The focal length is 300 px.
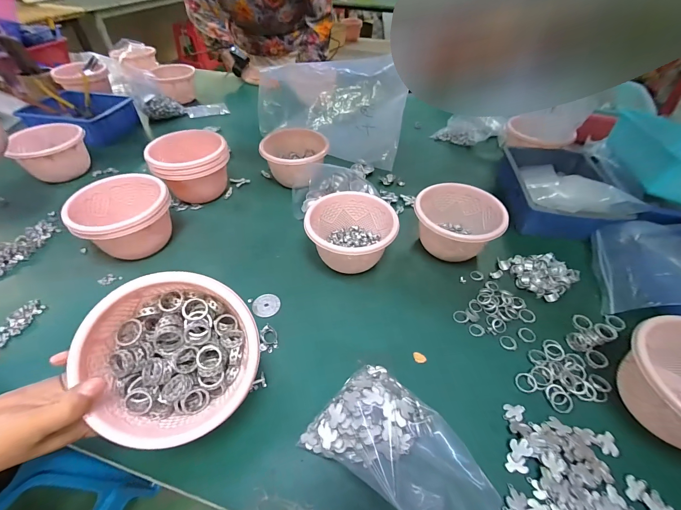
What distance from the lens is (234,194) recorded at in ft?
2.224

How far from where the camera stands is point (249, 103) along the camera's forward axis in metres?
1.022

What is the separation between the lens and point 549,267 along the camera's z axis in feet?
1.689

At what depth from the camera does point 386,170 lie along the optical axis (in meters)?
0.747

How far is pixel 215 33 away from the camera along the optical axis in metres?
1.055

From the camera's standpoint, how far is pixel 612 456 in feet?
1.138

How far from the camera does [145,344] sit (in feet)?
1.004

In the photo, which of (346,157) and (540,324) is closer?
(540,324)

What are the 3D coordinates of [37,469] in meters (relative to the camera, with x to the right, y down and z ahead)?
(-0.580, 0.411, 0.584)

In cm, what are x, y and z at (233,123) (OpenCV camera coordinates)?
(-33.3, -40.8, 94.6)

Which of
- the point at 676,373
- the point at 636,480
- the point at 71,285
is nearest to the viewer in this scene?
the point at 636,480

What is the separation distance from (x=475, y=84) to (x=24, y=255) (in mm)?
1052

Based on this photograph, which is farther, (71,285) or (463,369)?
(71,285)

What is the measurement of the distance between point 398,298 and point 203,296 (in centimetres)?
29.1

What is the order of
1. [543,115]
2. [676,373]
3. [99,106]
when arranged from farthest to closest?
1. [99,106]
2. [543,115]
3. [676,373]

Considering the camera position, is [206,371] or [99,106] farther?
[99,106]

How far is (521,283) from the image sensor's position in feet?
1.672

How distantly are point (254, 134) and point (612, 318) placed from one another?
2.953 feet

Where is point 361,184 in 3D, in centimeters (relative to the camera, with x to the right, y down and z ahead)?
(4.4, -14.5, 62.3)

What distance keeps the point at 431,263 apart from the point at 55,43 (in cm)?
152.7

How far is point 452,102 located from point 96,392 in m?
0.984

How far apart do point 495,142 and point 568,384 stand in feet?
2.276

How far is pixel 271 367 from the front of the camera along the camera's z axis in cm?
41.9
